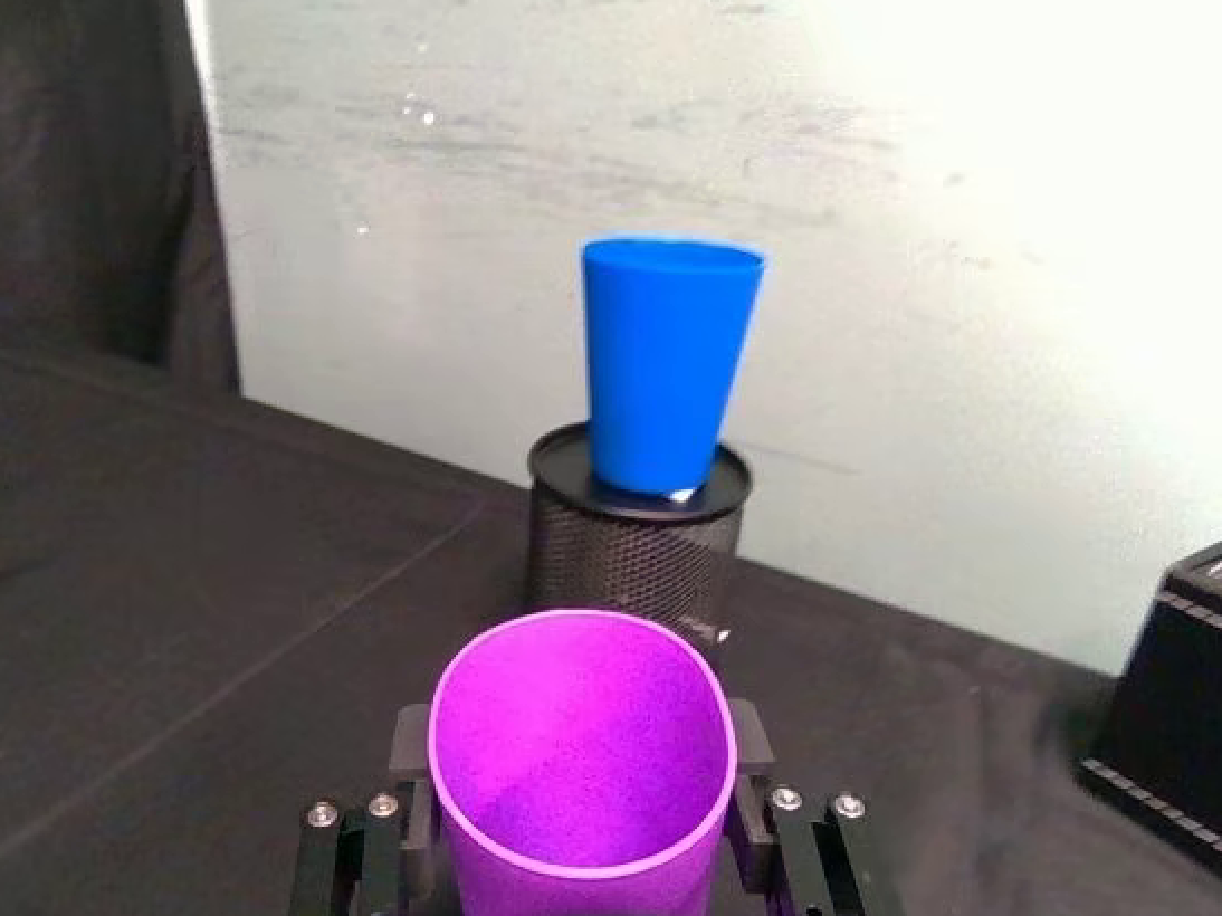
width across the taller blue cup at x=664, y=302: 5 cm
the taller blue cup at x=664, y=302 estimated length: 9 cm
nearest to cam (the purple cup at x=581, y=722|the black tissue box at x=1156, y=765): the purple cup
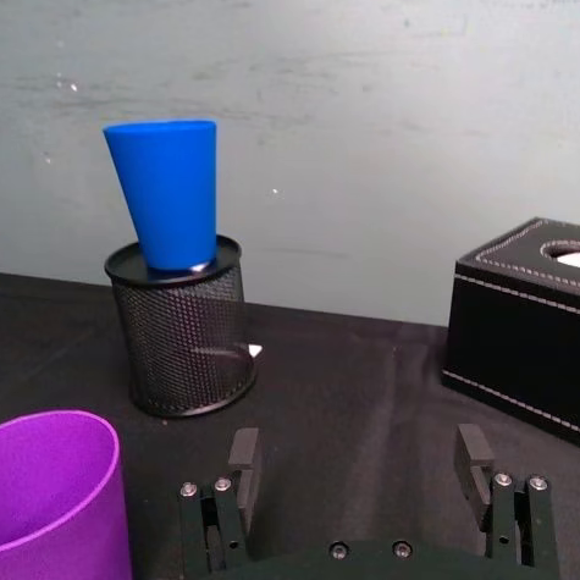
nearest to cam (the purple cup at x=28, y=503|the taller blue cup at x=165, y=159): the purple cup
